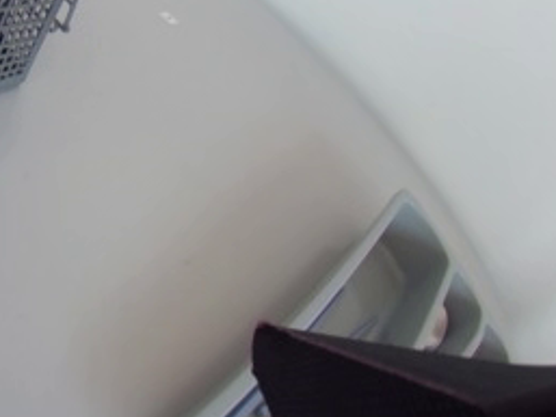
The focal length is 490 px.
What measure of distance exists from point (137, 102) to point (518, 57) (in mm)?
533

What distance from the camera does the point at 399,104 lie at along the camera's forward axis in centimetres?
70.9

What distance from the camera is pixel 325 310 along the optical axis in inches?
14.84

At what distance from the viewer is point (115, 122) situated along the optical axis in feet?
1.114

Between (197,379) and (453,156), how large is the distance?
562mm

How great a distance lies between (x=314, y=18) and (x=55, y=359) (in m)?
0.631

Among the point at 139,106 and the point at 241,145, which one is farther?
the point at 241,145

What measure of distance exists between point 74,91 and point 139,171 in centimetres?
7.9

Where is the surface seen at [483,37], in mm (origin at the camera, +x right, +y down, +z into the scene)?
(304, -227, 622)

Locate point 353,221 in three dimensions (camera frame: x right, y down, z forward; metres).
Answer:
(0.077, 0.013, 0.491)

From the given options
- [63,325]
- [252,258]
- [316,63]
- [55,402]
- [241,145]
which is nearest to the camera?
[55,402]

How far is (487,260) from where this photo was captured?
73.6 centimetres

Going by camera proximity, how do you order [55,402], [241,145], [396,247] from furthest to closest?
[396,247], [241,145], [55,402]

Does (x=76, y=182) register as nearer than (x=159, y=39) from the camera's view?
Yes

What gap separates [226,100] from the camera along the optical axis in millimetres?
460

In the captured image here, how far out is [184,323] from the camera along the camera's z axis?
11.13 inches

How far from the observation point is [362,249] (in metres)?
0.359

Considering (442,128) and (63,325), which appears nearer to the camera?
(63,325)

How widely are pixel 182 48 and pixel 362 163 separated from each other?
24.8cm

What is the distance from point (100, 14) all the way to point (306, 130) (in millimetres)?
245

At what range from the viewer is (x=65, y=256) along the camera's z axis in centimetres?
25.1

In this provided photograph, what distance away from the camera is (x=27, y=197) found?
0.832ft

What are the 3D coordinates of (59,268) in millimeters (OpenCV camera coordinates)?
(-116, 33, 244)
